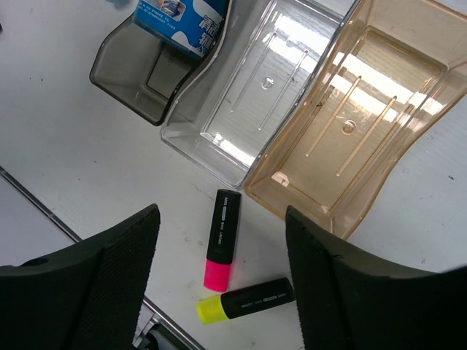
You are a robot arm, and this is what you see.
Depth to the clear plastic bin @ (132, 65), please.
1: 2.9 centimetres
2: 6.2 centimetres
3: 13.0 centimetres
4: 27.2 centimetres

4: 27.2 centimetres

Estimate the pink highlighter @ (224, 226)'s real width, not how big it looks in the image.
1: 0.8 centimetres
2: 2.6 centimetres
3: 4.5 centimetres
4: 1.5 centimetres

2: 2.6 centimetres

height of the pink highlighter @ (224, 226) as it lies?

1.6 centimetres

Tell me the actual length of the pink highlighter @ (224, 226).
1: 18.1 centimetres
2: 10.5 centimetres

2: 10.5 centimetres

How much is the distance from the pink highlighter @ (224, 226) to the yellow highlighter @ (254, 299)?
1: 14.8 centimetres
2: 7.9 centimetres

2: 7.9 centimetres

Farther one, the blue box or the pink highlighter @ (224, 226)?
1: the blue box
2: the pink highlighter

2: the pink highlighter

